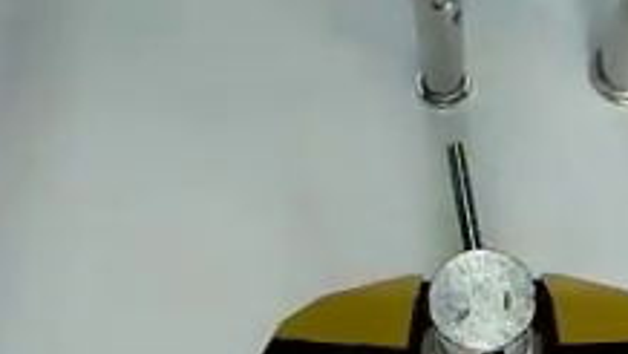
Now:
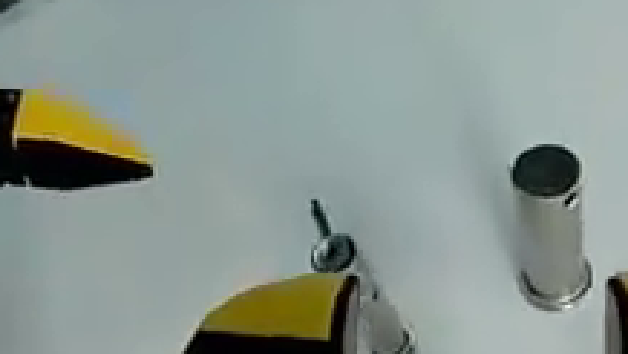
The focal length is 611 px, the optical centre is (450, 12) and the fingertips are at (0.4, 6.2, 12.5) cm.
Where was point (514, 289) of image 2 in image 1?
[582, 69]
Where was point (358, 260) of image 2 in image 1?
out of view
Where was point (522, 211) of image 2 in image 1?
out of view
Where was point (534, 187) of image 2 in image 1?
out of view
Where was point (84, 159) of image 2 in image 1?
out of view
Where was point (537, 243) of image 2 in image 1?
out of view
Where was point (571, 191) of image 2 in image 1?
out of view
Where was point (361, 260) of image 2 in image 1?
out of view
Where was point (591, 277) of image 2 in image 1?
out of view
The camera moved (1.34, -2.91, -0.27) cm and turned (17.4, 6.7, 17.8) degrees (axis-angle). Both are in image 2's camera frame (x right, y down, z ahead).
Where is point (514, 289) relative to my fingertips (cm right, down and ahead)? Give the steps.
Same point in image 1: (582, 69)
Lens distortion: too large to triangulate
Depth: about 20.1 cm
Right of the camera: about 2.3 cm
Down from the camera: about 9.9 cm
Offset = (right, down, depth) - fingertips = (2.3, 9.9, 20.1) - (0.4, 6.2, 12.5) = (1.9, 3.7, 7.6) cm
Between the fingers? no
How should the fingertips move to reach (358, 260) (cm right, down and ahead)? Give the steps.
Same point in image 1: out of view, so can't triangulate
Depth: about 15.3 cm
Right of the camera: about -2.5 cm
Down from the camera: about 6.7 cm
Offset = (right, down, depth) - fingertips = (-2.5, 6.7, 15.3) - (0.4, 6.2, 12.5) = (-2.9, 0.5, 2.8) cm
Between the fingers? no
